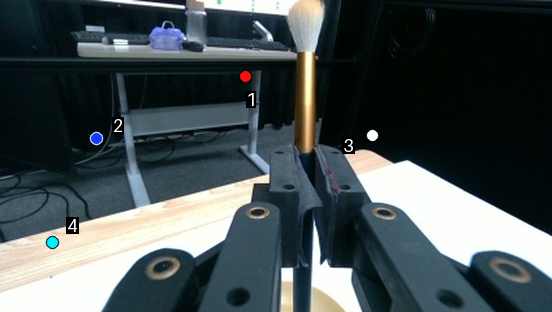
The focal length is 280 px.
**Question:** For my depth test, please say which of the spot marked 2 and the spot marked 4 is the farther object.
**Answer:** The spot marked 2

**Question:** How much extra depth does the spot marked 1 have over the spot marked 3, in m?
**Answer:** 0.28 m

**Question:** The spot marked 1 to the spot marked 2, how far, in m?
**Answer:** 0.94 m

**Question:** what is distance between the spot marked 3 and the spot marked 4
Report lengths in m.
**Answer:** 1.39 m

